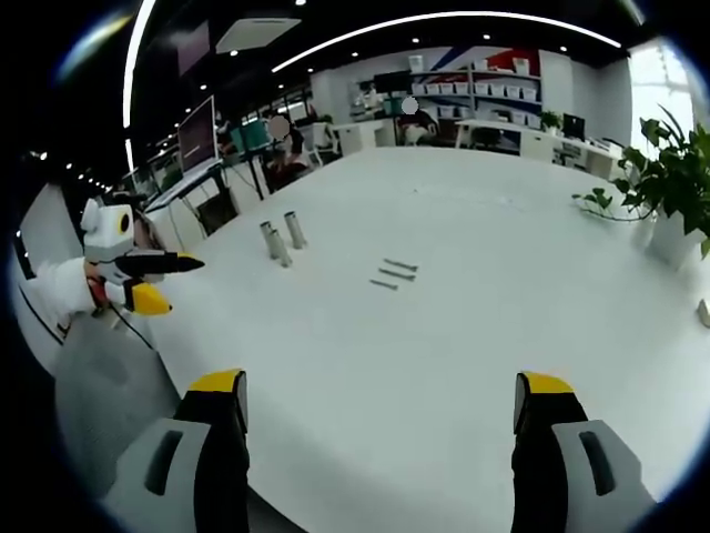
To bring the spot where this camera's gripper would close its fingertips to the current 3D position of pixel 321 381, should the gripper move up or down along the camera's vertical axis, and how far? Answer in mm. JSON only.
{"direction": "down", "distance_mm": 42}

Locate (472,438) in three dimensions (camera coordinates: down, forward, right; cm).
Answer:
(13.1, 13.9, 8.2)

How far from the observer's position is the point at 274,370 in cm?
21.9

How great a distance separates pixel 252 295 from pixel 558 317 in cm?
40.8

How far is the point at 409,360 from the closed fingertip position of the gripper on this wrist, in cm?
9.3

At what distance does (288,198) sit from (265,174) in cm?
176.4

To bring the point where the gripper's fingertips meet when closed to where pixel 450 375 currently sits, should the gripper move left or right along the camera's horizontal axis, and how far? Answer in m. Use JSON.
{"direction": "right", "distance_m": 0.070}

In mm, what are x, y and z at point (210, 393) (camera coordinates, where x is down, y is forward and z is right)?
(50, 72, -66)

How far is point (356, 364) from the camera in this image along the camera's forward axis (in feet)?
0.702

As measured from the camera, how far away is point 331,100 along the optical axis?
4.356 metres

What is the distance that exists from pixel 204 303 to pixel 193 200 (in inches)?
67.91

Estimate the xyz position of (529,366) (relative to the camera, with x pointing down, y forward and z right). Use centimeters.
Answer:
(9.0, 17.2, 15.3)

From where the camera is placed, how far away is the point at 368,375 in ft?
0.666

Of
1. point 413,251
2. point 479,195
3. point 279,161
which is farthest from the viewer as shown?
point 279,161

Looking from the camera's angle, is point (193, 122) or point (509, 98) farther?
point (509, 98)

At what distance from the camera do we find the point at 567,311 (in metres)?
0.204

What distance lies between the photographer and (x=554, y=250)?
289 mm

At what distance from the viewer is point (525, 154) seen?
1.981 metres

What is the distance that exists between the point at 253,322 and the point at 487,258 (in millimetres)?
330

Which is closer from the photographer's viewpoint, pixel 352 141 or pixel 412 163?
pixel 412 163

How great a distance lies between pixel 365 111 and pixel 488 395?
4889 millimetres

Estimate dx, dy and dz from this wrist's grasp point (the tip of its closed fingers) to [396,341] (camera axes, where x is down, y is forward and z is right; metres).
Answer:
(0.008, 0.103, 0.024)

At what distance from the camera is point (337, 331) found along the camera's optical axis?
0.819 ft

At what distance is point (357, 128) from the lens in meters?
2.851

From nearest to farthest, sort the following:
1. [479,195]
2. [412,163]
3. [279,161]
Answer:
[479,195] → [412,163] → [279,161]

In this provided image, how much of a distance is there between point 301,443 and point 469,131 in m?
4.072
